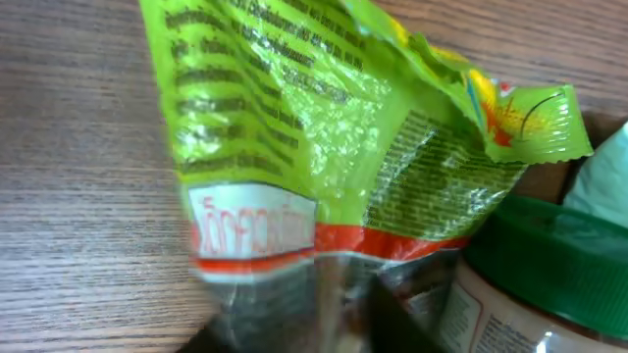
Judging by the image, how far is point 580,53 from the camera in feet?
0.44

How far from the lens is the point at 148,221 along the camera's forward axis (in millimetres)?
118

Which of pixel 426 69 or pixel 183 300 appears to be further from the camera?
pixel 183 300

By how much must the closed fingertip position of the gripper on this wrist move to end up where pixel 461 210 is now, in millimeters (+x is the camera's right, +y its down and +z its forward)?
(50, -23, 12)

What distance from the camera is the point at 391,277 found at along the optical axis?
11.1 centimetres

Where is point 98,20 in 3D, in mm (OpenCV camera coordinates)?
(-66, -48, 96)

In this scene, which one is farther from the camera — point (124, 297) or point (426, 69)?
point (124, 297)

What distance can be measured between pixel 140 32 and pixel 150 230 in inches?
2.71

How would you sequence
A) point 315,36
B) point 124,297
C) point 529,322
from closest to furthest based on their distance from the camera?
1. point 315,36
2. point 529,322
3. point 124,297

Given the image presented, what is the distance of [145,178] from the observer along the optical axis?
0.371ft

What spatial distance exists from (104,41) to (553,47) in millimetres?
169

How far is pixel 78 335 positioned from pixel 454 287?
15.0 centimetres

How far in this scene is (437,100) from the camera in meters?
0.09

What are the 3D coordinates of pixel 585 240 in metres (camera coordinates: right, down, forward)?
(0.088, 0.021, 0.103)

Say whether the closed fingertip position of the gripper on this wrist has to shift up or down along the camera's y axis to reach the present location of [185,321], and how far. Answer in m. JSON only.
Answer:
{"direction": "down", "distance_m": 0.027}

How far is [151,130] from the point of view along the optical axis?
0.11 metres

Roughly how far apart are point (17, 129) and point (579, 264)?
0.18m

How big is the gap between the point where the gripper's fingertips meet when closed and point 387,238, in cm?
3.0

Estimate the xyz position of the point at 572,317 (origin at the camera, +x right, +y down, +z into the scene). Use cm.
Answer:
(7.8, 4.2, 9.5)

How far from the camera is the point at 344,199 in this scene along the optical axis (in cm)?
9.7

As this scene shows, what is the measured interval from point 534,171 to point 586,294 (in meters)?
0.07

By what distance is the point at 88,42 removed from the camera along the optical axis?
0.10 metres

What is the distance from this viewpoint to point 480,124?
3.78 inches

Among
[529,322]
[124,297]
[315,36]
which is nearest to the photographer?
[315,36]

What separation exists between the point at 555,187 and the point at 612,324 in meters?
0.08

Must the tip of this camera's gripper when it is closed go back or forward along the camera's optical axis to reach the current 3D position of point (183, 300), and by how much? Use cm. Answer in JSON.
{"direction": "forward", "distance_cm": 3.5}
